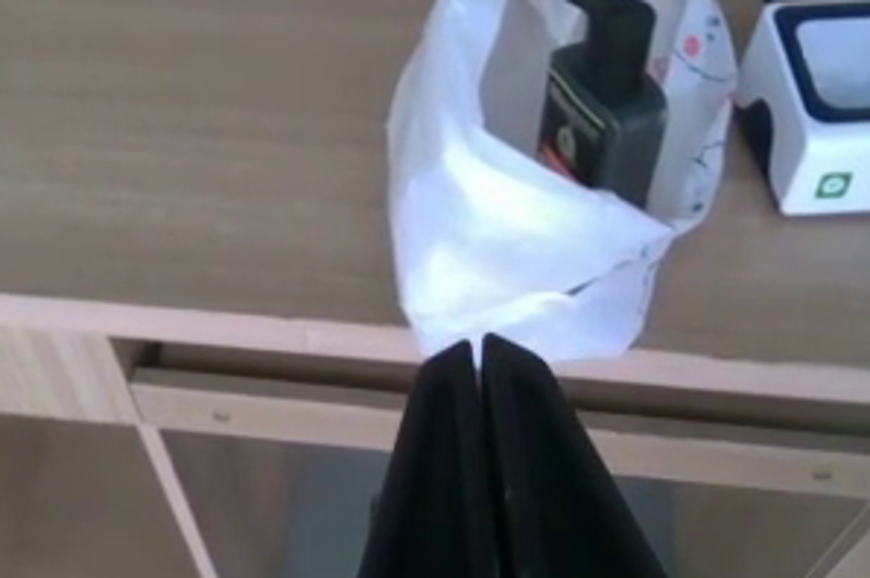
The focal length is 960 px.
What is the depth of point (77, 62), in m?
0.62
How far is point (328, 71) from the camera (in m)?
0.61
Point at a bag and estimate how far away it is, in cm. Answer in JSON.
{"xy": [529, 252], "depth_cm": 42.5}
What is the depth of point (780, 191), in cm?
53.9
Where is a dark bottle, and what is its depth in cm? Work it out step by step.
Position in the image: (605, 106)
Edge pixels: (546, 81), (663, 107)
Size in pixels = √((663 − 546)² + (107 − 81)²) = 120 px
Actual size ≈ 6.0 cm
Depth = focal length × actual size / size in pixels = 960 × 6.0 / 120 = 48.0 cm
